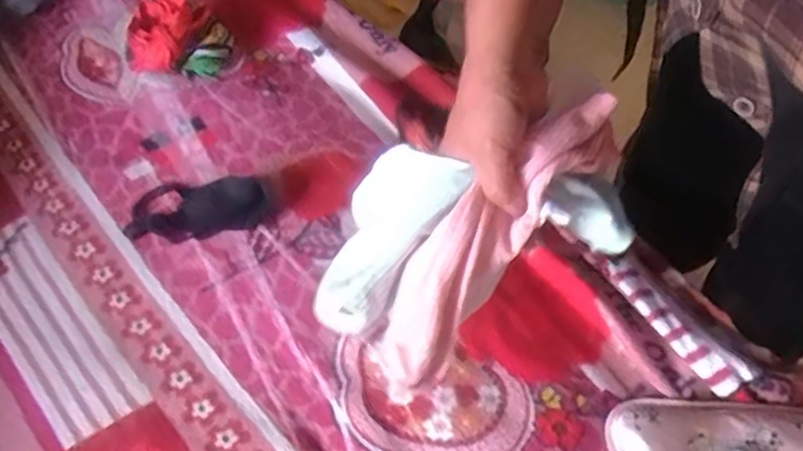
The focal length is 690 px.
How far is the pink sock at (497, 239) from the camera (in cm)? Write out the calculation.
Endpoints: (615, 97), (381, 373)
Real size: about 22.9 cm
Apparent size = sqrt((615 - 381)^2 + (373 - 97)^2) = 362 px
Distance = focal length * real size / apparent size = 690 * 22.9 / 362 = 43.6 cm
